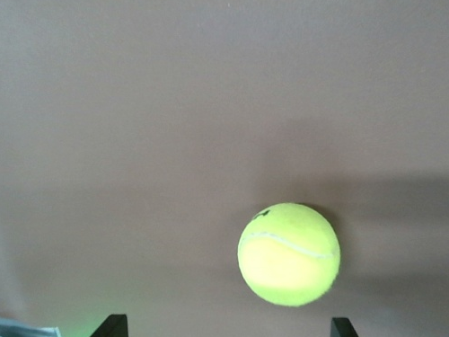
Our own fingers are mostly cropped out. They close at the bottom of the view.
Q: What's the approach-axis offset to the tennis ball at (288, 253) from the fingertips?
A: about 25 mm
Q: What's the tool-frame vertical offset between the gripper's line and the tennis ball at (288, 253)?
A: up by 27 mm
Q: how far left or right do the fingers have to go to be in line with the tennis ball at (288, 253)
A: right by 29 mm
